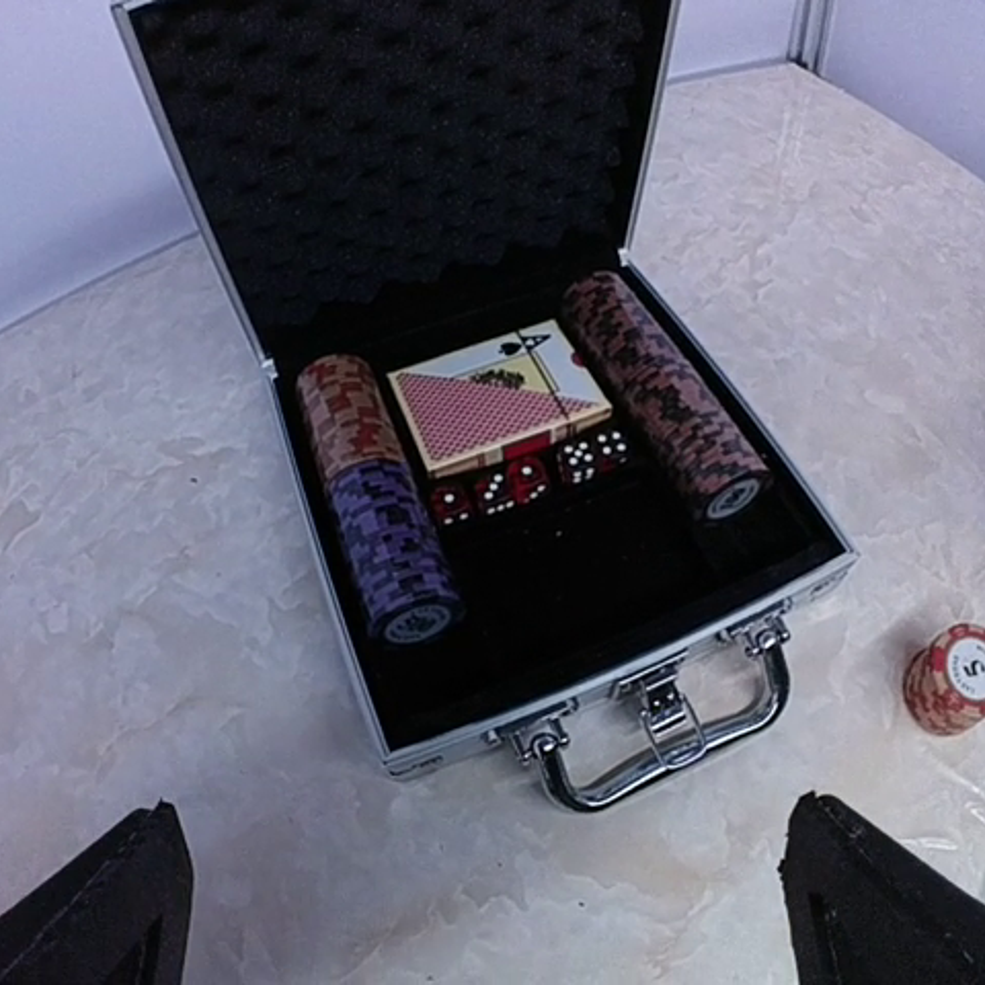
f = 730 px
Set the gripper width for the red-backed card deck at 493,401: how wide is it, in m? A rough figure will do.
0.09
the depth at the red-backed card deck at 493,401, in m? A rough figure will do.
0.34
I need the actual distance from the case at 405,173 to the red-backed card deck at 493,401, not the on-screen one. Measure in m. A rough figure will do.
0.11
